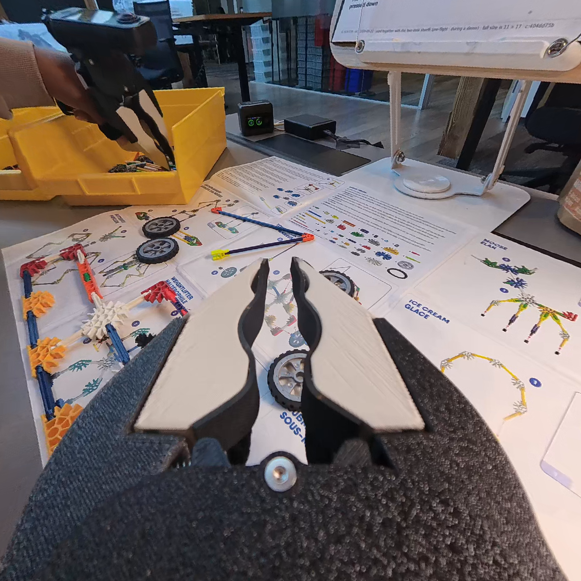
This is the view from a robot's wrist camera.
Compared with point (229, 441), point (82, 295) is farther from the lens by 205mm.
For the printed instruction sheet near (459, 318) versus the document stand near (422, 181), the deeper object is the document stand.
Relative to the camera, the bin near (198, 127) sits at a depth of 420mm.
From the camera's viewpoint, the farther of the loose wheel near (288, 378) and point (522, 156) is point (522, 156).
